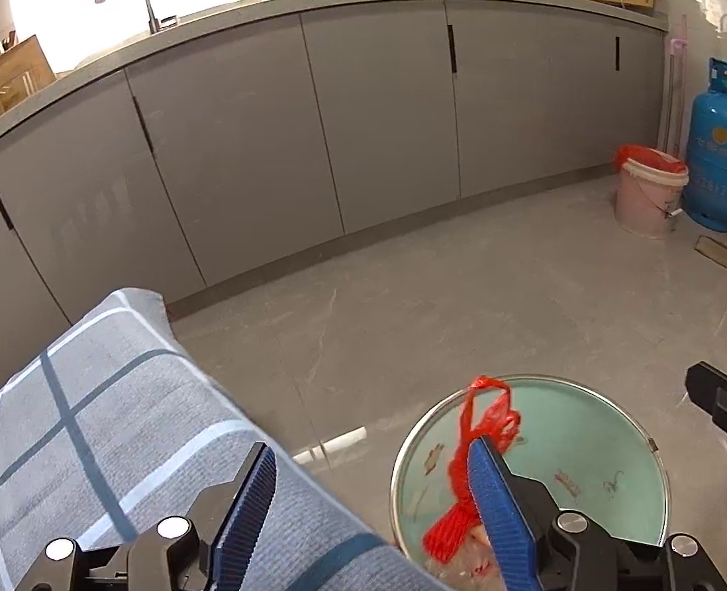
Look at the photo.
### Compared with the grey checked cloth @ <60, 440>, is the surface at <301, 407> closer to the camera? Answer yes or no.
no

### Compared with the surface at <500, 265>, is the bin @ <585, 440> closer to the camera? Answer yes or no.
yes

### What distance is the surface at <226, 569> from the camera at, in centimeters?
It's roughly 6.5 cm from the lens.

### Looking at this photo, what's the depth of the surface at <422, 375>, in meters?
It's about 0.860 m away.

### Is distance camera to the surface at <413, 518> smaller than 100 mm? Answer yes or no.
no

